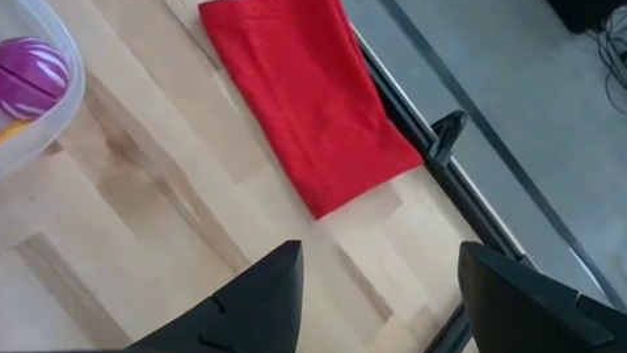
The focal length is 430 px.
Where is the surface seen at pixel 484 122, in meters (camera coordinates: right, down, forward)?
(0.764, -0.240, 1.853)

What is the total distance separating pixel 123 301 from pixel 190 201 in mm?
87

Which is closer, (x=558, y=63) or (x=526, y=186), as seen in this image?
(x=526, y=186)

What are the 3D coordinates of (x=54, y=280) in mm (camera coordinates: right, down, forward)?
(-173, 70, 301)

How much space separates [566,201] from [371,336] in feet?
6.187

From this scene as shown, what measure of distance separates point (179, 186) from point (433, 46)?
1763 millimetres

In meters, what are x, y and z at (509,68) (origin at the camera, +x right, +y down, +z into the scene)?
(0.968, -0.531, 2.042)

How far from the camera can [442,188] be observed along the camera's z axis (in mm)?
445

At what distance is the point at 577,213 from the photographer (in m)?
1.889

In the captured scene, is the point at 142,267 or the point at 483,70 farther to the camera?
the point at 483,70

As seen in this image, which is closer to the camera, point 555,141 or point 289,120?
point 289,120

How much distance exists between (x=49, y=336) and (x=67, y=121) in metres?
0.143

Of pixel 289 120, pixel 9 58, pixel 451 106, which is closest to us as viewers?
pixel 9 58

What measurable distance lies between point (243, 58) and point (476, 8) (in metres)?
2.051

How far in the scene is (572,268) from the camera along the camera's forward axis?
1.765 metres

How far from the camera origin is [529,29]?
2216 mm

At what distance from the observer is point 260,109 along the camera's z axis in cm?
39.5

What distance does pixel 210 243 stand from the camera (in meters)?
0.347

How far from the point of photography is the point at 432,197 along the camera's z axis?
1.441 ft

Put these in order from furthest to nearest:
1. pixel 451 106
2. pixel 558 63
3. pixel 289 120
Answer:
pixel 558 63, pixel 451 106, pixel 289 120

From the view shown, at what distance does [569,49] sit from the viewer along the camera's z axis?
231.2 cm

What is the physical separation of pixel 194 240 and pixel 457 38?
1924 millimetres

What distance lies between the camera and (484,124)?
1.850 meters
